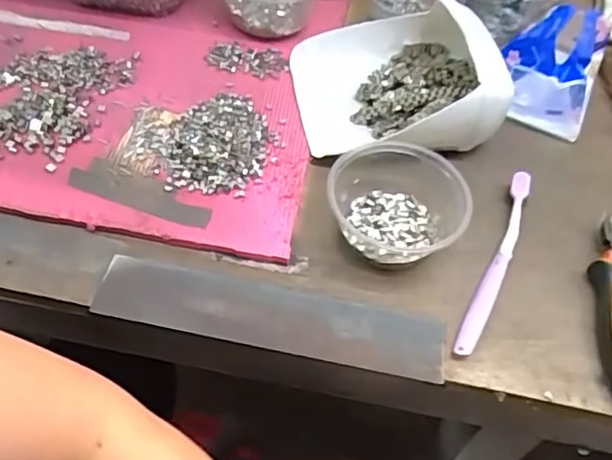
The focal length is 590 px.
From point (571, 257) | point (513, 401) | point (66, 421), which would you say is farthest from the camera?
point (571, 257)

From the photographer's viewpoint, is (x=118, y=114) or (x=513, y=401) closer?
(x=513, y=401)

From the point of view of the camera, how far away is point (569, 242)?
19.42 inches

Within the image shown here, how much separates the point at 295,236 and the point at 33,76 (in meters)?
0.293

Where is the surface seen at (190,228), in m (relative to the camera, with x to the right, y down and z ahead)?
(-0.089, -0.002, 0.459)

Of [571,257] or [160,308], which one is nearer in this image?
[160,308]

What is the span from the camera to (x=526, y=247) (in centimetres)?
48.6

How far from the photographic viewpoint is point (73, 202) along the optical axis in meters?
0.464

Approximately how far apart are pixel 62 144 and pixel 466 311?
355 mm

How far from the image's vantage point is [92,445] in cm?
29.6

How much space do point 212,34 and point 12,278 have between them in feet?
1.055

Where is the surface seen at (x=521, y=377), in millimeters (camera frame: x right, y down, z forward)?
(152, 103, 426)

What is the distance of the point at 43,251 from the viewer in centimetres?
45.0

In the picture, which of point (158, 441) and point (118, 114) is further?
point (118, 114)

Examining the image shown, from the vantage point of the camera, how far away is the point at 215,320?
425 millimetres

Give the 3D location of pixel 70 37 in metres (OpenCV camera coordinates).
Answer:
(-0.237, -0.193, 0.584)

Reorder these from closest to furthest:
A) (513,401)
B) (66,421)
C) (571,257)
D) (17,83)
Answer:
1. (66,421)
2. (513,401)
3. (571,257)
4. (17,83)

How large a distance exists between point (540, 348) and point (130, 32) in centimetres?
48.6

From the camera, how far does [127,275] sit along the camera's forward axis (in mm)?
440

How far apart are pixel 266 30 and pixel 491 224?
0.300 m

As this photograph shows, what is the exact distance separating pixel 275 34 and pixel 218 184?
0.673ft

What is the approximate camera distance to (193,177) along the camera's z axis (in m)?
0.485

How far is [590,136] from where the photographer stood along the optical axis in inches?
22.86
